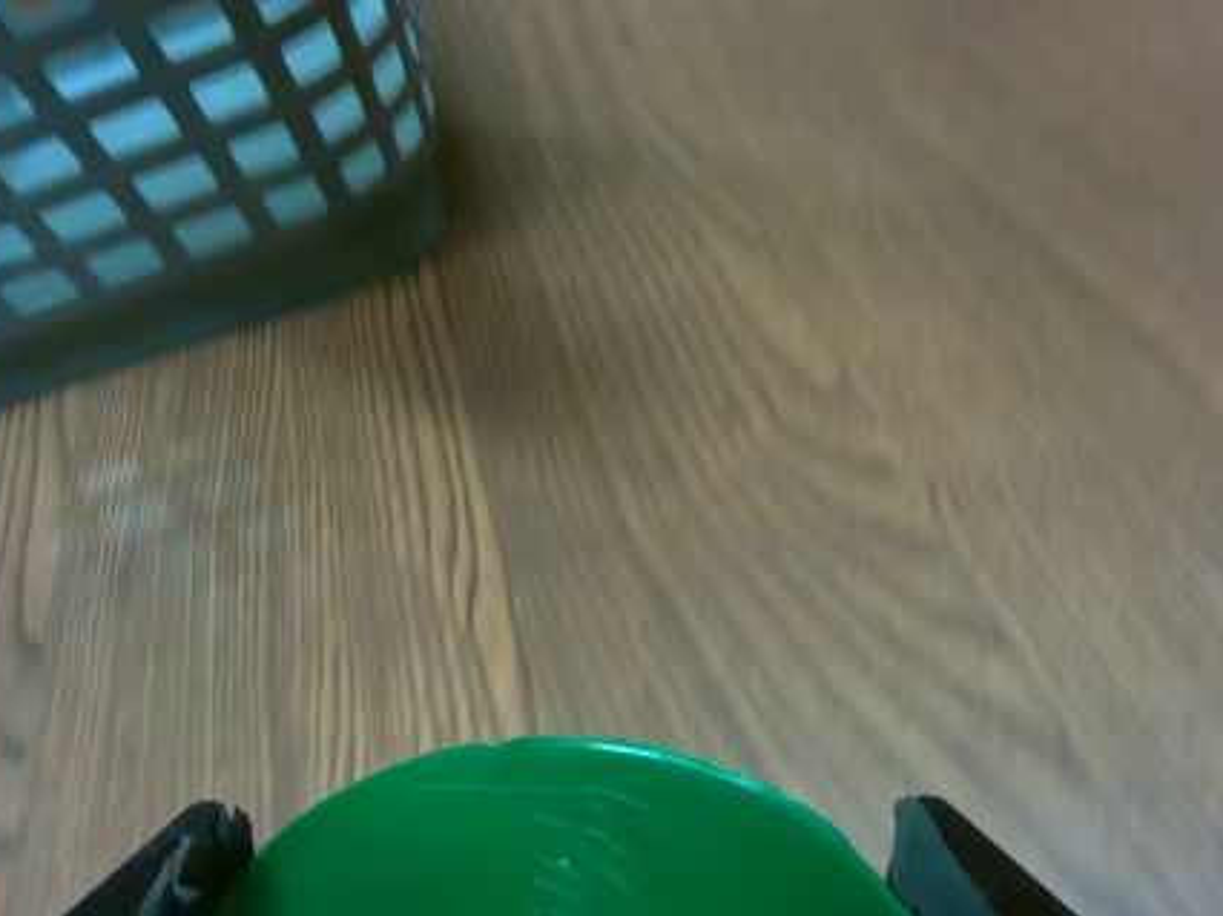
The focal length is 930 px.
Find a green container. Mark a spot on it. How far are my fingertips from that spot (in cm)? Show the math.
Where the fingertips would meet: pixel (593, 855), depth ≈ 9.5 cm
Green container: pixel (535, 885), depth ≈ 7.9 cm
Ahead = object depth - fingertip depth = 7.9 - 9.5 = -1.6 cm
Right of the fingertips ≈ -0.5 cm
Down from the fingertips ≈ -0.3 cm
Straight-line distance = sqrt(ahead^2 + right^2 + down^2) = sqrt((-1.6)^2 + (-0.5)^2 + (-0.3)^2) = 1.7 cm
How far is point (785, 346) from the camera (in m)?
0.32
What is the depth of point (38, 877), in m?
0.27
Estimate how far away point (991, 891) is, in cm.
7.4
